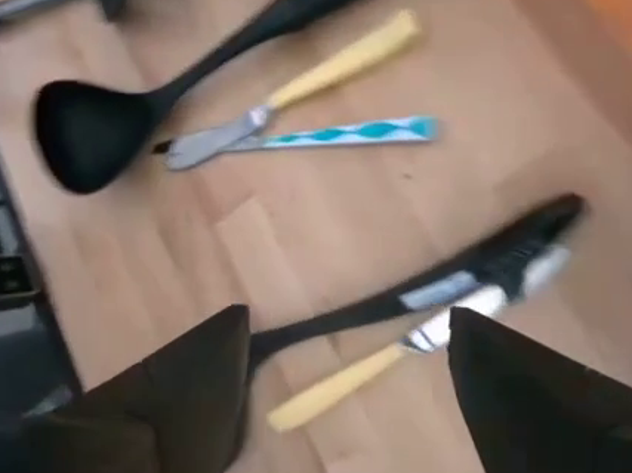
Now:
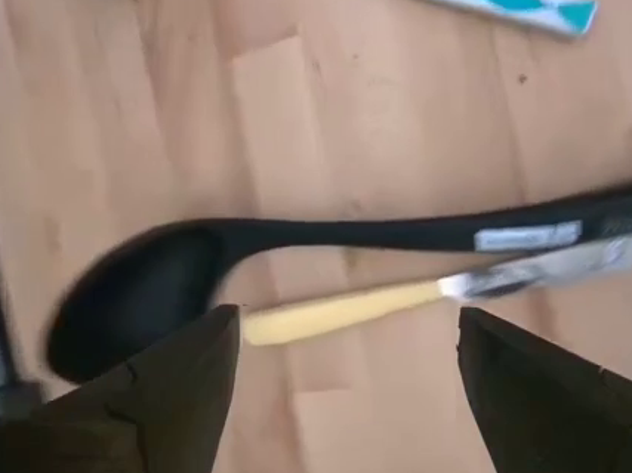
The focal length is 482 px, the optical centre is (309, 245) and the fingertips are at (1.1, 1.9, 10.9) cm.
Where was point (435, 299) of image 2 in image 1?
[403, 356]
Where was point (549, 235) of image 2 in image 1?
[454, 285]
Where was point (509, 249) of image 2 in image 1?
[432, 303]
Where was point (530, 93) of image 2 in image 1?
[416, 185]
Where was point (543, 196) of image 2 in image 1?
[447, 255]
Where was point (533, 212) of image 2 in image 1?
[440, 268]
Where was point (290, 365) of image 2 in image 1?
[315, 442]
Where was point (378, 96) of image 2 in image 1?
[316, 219]
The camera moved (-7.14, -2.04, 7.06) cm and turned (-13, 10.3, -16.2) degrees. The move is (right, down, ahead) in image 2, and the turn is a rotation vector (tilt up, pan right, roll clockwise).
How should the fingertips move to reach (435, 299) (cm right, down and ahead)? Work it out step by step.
Same point in image 1: (403, 356)
Lens distortion: small
Without the rotation = (403, 356) rotated by (13, -10.3, 16.2) degrees = (297, 254)
Shift in x = 297 - 435 = -138 px
Pixels from centre = 297 - 309 = -12 px
Depth = (focal length × move right - pixels from centre × move ahead) / shift = (482 × (-7.14) - (-12) × 7.06) / (-138) = (-3441.48 - (-84.72)) / (-138) = -3356.76 / (-138) = 24.3 cm
Right of the camera = (x - centre x) × depth / focal length = (435 - 309) × 24.3 / 482 = 6.4 cm
Down from the camera = (y - centre y) × depth / focal length = (299 - 245) × 24.3 / 482 = 2.7 cm
Offset = (right, down, depth) - fingertips = (6.4, 2.7, 24.3) - (1.1, 1.9, 10.9) = (5.3, 0.8, 13.4) cm
Would the fingertips close on that exact spot? no
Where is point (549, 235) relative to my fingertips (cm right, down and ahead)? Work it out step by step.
Same point in image 1: (454, 285)
Lens distortion: small
Without the rotation = (454, 285) rotated by (13, -10.3, 16.2) degrees = (363, 202)
Shift in x = 363 - 549 = -186 px
Pixels from centre = 363 - 309 = 54 px
Depth = (focal length × move right - pixels from centre × move ahead) / shift = (482 × (-7.14) - 54 × 7.06) / (-186) = (-3441.48 - 381.24) / (-186) = -3822.72 / (-186) = 20.6 cm
Right of the camera = (x - centre x) × depth / focal length = (549 - 309) × 20.6 / 482 = 10.3 cm
Down from the camera = (y - centre y) × depth / focal length = (235 - 245) × 20.6 / 482 = -0.4 cm
Offset = (right, down, depth) - fingertips = (10.3, -0.4, 20.6) - (1.1, 1.9, 10.9) = (9.2, -2.3, 9.7) cm
Would the fingertips close on that exact spot? no
